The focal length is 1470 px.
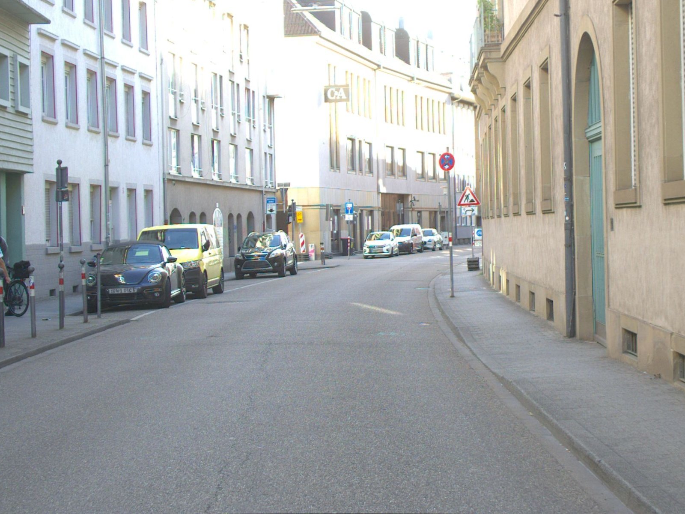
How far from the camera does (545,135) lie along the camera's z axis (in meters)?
23.8

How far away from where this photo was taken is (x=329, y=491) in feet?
29.0

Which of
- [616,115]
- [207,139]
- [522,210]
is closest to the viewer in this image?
[616,115]

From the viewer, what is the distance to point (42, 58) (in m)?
32.9

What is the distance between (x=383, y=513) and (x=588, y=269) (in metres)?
12.0

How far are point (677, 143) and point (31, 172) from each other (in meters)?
22.4

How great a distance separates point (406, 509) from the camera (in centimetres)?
819

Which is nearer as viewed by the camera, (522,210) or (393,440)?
(393,440)

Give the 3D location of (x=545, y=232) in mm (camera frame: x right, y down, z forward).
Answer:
(3391, -410, 24520)

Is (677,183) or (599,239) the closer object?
(677,183)

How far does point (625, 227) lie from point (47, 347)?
26.5ft

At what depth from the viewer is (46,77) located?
1358 inches

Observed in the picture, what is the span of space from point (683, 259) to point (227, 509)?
6319 mm

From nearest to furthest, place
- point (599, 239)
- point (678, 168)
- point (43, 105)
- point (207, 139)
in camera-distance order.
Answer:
1. point (678, 168)
2. point (599, 239)
3. point (43, 105)
4. point (207, 139)

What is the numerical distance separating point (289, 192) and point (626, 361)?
4991 centimetres

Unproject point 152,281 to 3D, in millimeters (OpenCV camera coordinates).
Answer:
(-4021, 512, 31080)

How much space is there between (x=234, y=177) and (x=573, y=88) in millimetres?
38252

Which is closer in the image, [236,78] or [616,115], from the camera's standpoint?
[616,115]

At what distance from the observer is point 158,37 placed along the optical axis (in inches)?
1856

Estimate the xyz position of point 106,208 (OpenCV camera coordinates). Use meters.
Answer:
(-6.56, -1.34, 40.80)

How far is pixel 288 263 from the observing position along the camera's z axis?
173ft

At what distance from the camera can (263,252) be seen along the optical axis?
2083 inches

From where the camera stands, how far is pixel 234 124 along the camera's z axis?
192ft
